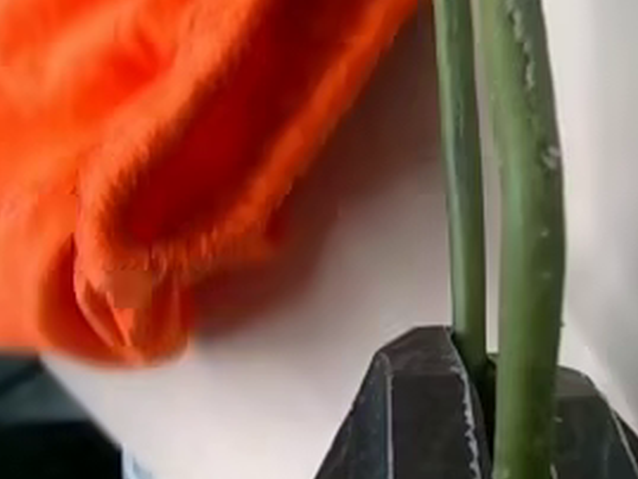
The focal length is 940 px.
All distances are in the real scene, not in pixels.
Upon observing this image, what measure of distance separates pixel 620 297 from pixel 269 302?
72 millimetres

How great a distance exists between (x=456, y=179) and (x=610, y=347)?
34mm

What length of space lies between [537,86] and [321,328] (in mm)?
97

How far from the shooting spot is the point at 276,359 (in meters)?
0.17

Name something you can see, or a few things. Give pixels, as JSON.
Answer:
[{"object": "thin wire", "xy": [501, 96]}]

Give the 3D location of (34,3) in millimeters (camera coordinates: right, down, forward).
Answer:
(-57, -48, 201)

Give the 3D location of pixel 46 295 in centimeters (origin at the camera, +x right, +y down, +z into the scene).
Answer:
(-5.2, 1.1, 18.5)

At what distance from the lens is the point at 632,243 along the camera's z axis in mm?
112

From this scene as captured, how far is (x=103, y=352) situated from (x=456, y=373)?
12.9cm

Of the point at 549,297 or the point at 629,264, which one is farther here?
the point at 629,264

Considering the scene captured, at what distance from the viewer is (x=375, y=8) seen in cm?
13.2

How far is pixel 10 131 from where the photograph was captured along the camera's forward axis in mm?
221

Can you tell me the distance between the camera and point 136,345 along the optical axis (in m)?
0.18

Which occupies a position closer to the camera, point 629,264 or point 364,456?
point 364,456

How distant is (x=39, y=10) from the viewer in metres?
0.20

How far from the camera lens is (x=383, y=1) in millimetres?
132

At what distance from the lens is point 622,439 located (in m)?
0.07
